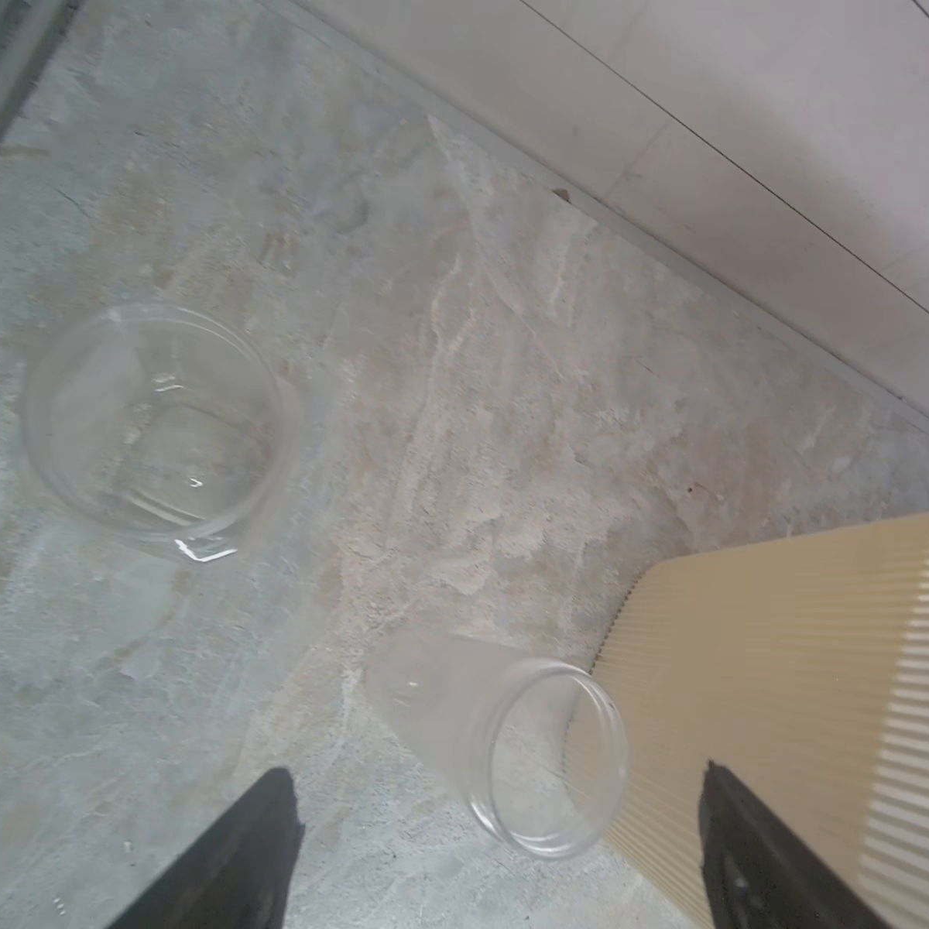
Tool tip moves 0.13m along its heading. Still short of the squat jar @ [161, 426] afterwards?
Yes

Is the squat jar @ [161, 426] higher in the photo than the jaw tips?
Yes

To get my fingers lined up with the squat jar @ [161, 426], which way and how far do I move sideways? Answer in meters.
Left: 0.18m

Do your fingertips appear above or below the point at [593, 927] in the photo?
Above

